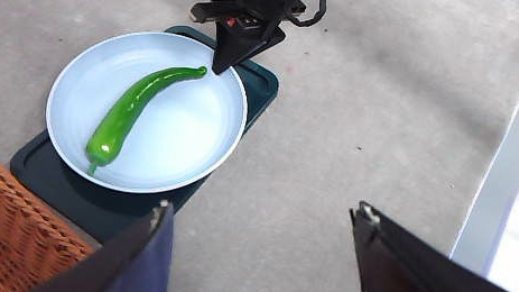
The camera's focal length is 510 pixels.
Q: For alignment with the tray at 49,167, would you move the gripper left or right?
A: left
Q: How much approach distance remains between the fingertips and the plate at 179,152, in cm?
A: 36.3 centimeters
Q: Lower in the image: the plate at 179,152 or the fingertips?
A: the fingertips
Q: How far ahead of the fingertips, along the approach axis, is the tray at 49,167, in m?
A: 0.335 meters
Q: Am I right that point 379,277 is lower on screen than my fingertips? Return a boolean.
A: true
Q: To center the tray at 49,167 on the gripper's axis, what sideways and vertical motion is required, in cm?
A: 21.0 centimeters to the left and 14.9 centimeters down
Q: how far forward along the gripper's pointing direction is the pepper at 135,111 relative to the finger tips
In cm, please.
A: 38.6 centimeters
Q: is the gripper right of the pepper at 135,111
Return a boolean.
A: true
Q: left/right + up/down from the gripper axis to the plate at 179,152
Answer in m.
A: 0.088 meters to the left and 0.145 meters down
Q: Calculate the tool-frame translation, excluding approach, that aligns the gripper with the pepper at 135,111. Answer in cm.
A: 13.6 centimeters to the left and 10.9 centimeters down
